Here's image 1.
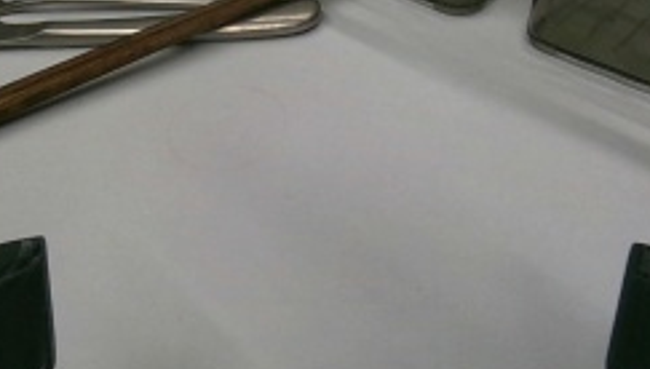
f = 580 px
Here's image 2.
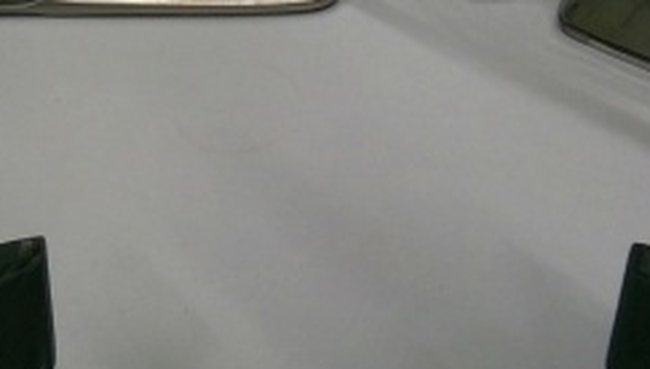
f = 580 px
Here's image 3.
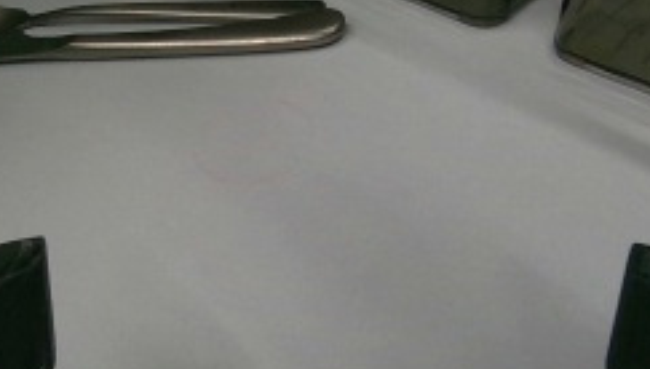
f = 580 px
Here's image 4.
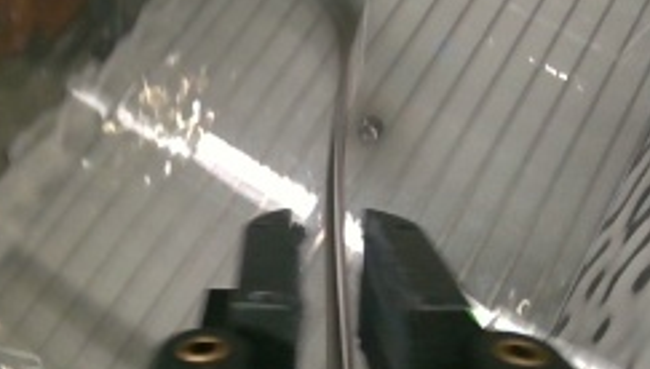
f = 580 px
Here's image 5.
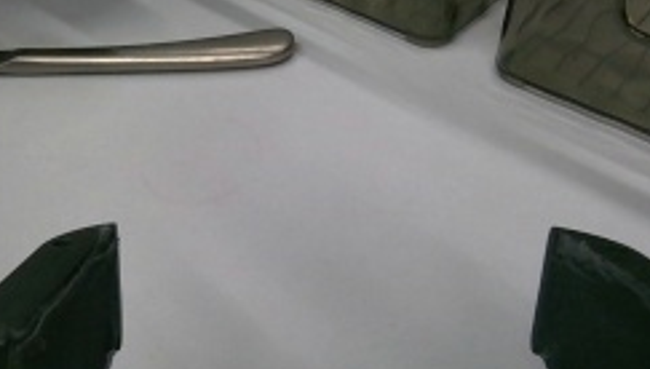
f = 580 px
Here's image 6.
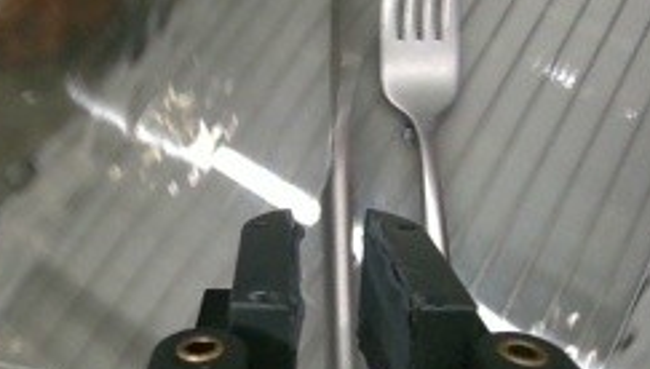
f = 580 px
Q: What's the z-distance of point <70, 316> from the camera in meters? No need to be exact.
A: Approx. 0.16 m.
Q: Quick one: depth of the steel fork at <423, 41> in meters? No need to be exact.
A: Approx. 0.19 m.
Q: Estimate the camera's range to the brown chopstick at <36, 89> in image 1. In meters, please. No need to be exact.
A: Approx. 0.19 m.
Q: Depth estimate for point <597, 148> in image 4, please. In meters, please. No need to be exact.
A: Approx. 0.19 m.
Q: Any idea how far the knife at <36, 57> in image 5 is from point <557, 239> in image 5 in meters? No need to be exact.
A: Approx. 0.20 m.
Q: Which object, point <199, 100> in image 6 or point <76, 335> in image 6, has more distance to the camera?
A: Point <199, 100> in image 6.
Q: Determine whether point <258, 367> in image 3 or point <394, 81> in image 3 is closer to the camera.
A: Point <258, 367> in image 3.
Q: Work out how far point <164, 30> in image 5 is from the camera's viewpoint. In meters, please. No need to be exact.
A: Approx. 0.23 m.
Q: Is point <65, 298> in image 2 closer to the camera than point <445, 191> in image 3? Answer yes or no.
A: Yes.
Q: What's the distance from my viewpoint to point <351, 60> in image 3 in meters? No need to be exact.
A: Approx. 0.21 m.
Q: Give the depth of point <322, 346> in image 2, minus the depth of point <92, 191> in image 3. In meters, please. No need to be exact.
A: -0.05 m.
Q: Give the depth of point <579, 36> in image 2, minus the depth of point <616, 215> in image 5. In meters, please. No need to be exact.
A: 0.03 m.
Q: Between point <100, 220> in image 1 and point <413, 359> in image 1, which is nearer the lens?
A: Point <413, 359> in image 1.
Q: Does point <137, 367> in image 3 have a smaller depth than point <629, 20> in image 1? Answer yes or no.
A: Yes.
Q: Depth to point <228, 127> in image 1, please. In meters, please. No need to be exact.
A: Approx. 0.19 m.
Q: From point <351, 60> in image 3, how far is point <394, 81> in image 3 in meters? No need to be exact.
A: Approx. 0.02 m.
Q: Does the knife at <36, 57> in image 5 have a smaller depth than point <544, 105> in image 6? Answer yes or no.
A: No.
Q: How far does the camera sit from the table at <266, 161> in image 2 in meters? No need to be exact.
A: Approx. 0.16 m.
